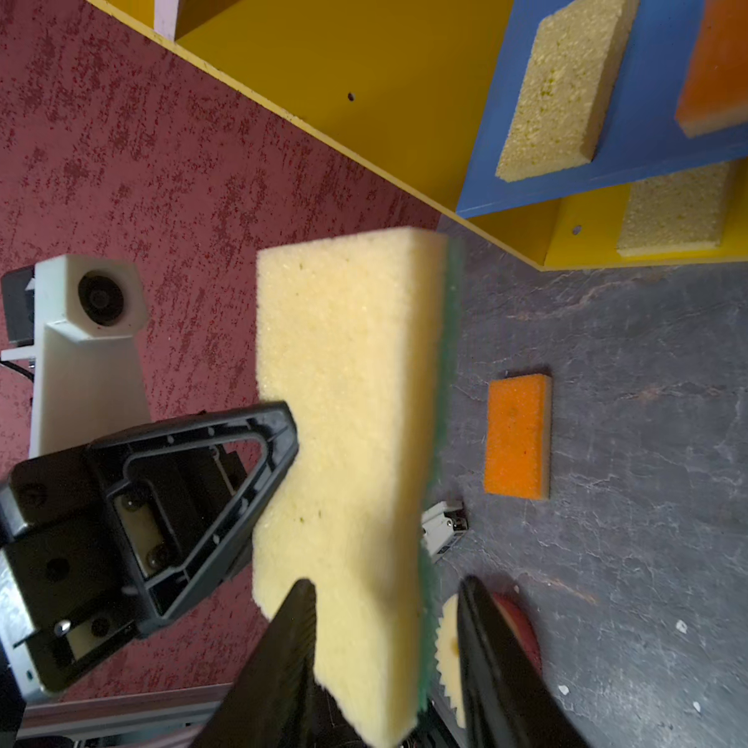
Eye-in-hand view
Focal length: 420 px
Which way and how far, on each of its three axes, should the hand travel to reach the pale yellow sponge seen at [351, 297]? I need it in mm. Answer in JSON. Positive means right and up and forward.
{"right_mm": -8, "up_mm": 55, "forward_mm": 39}
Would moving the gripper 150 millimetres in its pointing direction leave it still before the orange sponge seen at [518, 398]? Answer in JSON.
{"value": true}
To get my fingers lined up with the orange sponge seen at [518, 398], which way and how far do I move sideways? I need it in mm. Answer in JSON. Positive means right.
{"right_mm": 144}
